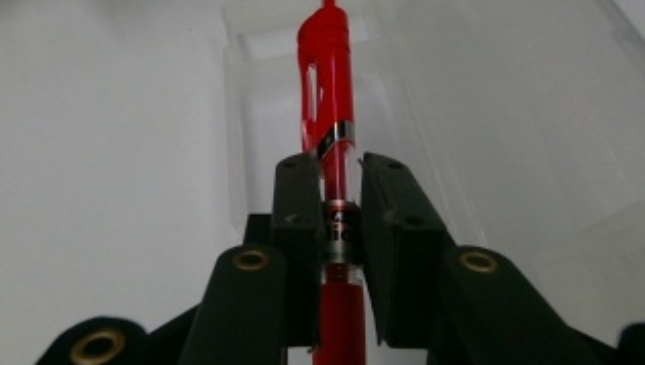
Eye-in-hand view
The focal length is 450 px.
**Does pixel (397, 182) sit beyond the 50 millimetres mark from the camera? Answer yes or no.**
yes

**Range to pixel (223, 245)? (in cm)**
About 17.1 centimetres.

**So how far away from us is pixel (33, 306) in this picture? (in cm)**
Depth: 16.3 centimetres.

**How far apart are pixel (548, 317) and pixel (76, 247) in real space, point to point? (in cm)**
roughly 17.2 centimetres

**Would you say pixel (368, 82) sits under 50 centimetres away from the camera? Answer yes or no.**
yes

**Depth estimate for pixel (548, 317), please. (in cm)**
Roughly 5.9 centimetres from the viewpoint.

